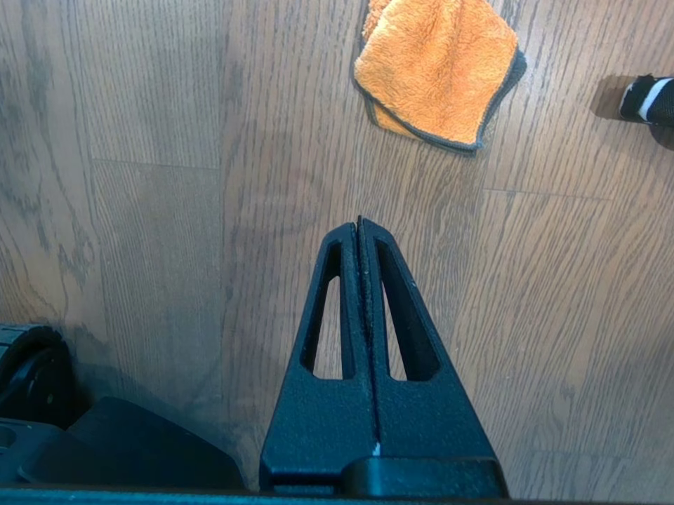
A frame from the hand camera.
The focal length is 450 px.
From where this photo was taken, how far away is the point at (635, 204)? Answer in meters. About 0.446 meters.
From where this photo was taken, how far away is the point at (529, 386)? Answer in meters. About 0.524 meters.
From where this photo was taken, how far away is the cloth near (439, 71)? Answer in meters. About 0.366 meters.
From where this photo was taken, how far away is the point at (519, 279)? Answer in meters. About 0.472 meters.
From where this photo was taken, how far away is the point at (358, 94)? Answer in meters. About 0.408 meters.
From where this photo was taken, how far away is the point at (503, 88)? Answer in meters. About 0.395 meters.
